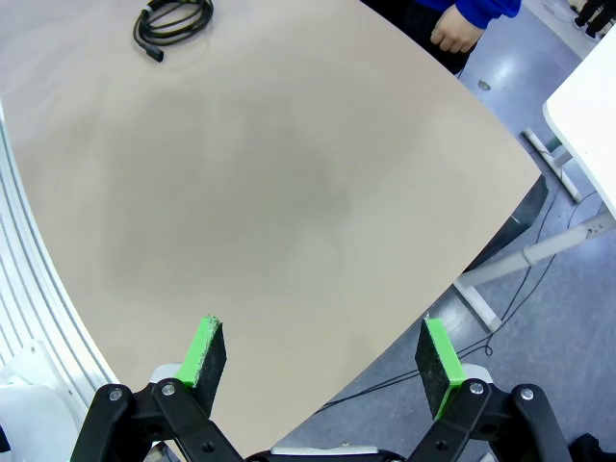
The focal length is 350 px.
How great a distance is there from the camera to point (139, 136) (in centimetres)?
38.0

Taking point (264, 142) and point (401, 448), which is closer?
point (264, 142)

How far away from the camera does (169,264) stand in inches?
13.45

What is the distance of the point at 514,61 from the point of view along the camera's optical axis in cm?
183.9

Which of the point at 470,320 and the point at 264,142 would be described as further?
the point at 470,320

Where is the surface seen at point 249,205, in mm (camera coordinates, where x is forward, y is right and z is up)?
(370, -63, 36)

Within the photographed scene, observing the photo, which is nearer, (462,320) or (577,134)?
(577,134)

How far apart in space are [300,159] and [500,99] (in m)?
1.841

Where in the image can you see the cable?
(173, 21)

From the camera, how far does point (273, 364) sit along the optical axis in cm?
32.5

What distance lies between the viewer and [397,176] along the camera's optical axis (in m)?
0.400

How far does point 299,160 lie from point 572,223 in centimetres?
178.0

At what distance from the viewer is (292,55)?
0.440m

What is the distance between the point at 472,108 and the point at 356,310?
13.57 inches

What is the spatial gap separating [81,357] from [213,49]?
0.495 meters

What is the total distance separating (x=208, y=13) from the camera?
0.439 meters

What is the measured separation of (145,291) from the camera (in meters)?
0.331

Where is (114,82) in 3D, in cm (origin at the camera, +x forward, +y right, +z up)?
(40.1, -27.4, 22.0)
